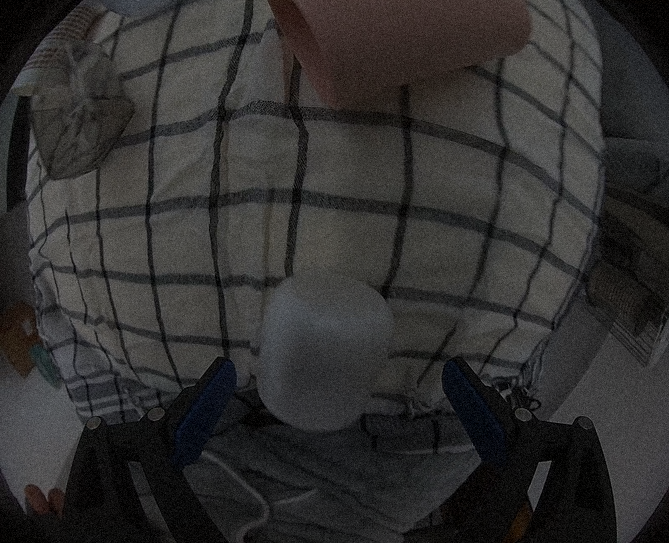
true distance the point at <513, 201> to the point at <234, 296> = 188 millimetres.
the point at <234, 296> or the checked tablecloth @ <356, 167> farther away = The point at <234, 296>.
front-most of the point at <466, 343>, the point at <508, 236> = The point at <508, 236>.
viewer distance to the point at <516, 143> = 110 millimetres.
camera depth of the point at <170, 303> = 160 millimetres.
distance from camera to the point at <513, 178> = 120 millimetres.
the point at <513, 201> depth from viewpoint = 127 millimetres.
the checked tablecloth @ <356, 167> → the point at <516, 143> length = 103 millimetres.
